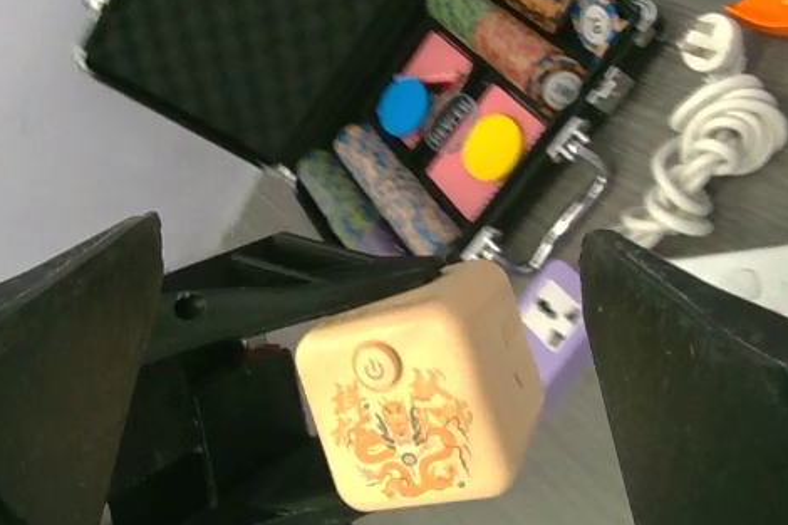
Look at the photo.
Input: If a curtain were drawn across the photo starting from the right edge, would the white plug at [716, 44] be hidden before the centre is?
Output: yes
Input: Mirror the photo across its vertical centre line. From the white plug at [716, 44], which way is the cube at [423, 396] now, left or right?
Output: right
